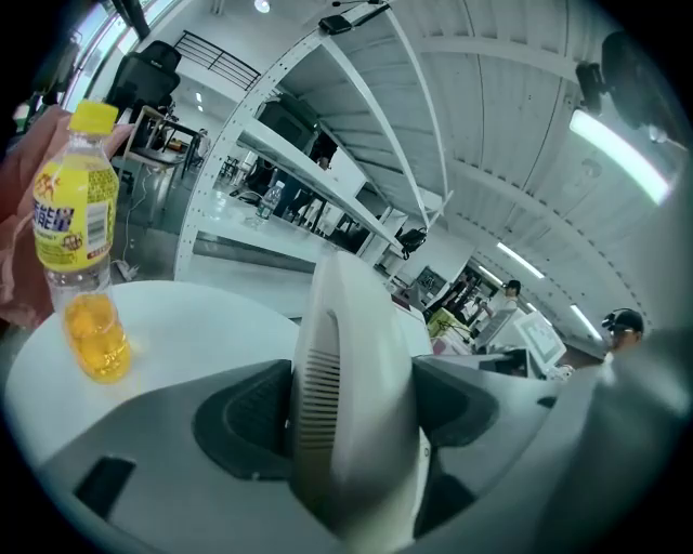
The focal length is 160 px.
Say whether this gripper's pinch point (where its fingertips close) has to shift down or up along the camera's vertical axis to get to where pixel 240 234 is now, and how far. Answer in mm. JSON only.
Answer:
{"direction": "up", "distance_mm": 224}

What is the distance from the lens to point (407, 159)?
146.9cm

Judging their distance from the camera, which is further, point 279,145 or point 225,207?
point 225,207

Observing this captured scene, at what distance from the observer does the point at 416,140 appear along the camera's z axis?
108.1 centimetres

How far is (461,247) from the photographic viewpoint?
4.43 metres

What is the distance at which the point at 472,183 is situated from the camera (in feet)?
7.52

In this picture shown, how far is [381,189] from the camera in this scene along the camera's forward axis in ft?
5.42

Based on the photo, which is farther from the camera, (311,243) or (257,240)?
(311,243)

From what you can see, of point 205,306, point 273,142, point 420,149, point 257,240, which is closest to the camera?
point 205,306

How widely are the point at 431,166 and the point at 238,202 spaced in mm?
1664

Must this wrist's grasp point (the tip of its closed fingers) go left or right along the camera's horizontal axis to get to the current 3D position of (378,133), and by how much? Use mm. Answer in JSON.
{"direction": "right", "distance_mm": 164}

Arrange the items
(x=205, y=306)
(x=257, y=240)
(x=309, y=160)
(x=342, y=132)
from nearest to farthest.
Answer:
(x=205, y=306) → (x=309, y=160) → (x=257, y=240) → (x=342, y=132)

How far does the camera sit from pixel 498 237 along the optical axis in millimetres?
3062

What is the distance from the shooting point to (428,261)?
4856mm

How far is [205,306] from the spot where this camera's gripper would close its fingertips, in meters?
0.28

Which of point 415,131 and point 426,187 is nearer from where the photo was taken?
point 415,131

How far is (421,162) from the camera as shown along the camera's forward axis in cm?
135.5

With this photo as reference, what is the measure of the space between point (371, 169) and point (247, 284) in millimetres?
1374

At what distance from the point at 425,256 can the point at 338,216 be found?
118.29 inches

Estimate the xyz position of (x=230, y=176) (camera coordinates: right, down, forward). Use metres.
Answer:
(-3.675, -3.144, 3.934)

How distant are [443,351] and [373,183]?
1653 mm

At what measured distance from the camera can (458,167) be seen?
208.0 centimetres

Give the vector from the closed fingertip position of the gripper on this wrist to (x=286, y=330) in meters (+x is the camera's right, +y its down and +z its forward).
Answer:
(-0.131, 0.052, 0.194)

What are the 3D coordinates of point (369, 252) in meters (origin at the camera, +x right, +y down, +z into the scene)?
(0.296, -0.348, 2.226)

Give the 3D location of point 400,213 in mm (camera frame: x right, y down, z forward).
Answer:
(700, -870, 2070)

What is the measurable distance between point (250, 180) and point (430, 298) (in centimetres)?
534.5

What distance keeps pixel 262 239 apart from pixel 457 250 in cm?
542.2
